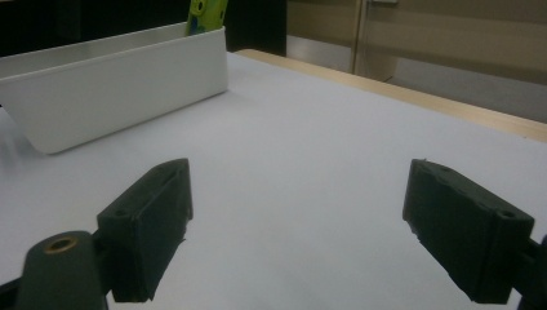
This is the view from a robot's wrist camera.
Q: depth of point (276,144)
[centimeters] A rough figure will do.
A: 33 cm.
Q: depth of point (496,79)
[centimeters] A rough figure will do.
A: 204 cm.
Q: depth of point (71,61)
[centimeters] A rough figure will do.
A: 38 cm.
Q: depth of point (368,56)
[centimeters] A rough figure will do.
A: 179 cm.
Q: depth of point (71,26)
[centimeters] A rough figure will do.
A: 33 cm.
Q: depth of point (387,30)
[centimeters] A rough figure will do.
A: 155 cm.
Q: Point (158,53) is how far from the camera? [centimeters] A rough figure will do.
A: 35 cm.
